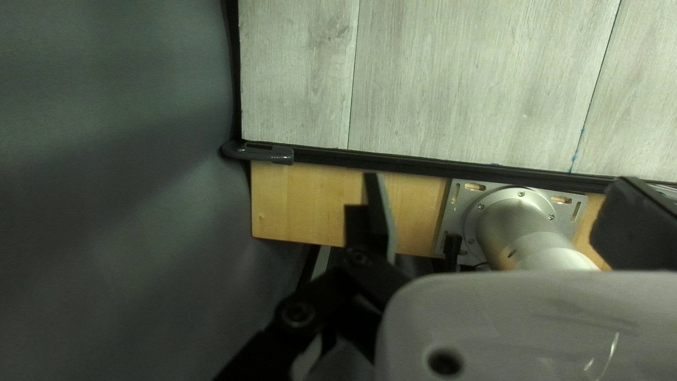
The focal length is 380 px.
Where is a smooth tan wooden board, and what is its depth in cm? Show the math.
Position in the image: (478, 68)
Opposite edges: (355, 65), (593, 85)
Size in the image = sqrt((593 - 355)**2 + (85 - 65)**2) = 239 px
Real size ~ 30.3 cm
Distance = focal length * real size / size in the image = 380 * 30.3 / 239 = 48.2 cm
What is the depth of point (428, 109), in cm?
51.2
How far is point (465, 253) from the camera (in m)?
0.573
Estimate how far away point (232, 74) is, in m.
0.531
